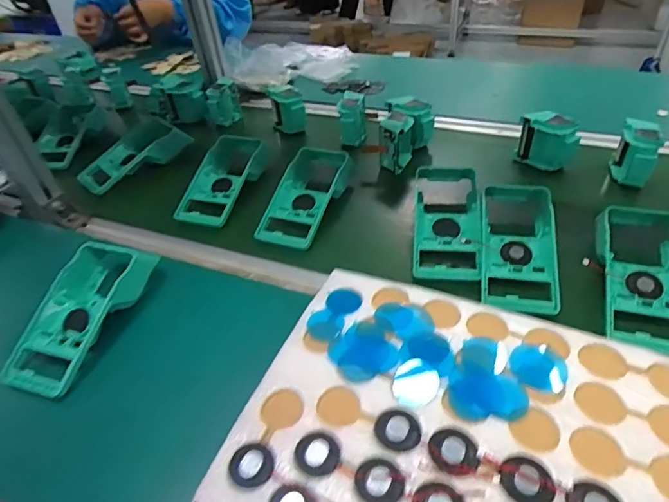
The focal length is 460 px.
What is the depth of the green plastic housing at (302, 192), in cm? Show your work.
Edges: (331, 150), (278, 245)
Actual size ≈ 15.7 cm
Size in pixels = sqrt((331 - 278)^2 + (245 - 150)^2) = 109 px
Depth = focal length * actual size / size in pixels = 460 * 15.7 / 109 = 66.3 cm
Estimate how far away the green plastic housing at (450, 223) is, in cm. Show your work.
Edges: (449, 167), (446, 280)
Actual size ≈ 14.4 cm
Size in pixels = sqrt((449 - 446)^2 + (280 - 167)^2) = 113 px
Depth = focal length * actual size / size in pixels = 460 * 14.4 / 113 = 58.6 cm
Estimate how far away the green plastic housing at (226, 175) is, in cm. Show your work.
Edges: (254, 138), (191, 223)
Actual size ≈ 16.2 cm
Size in pixels = sqrt((254 - 191)^2 + (223 - 138)^2) = 106 px
Depth = focal length * actual size / size in pixels = 460 * 16.2 / 106 = 70.3 cm
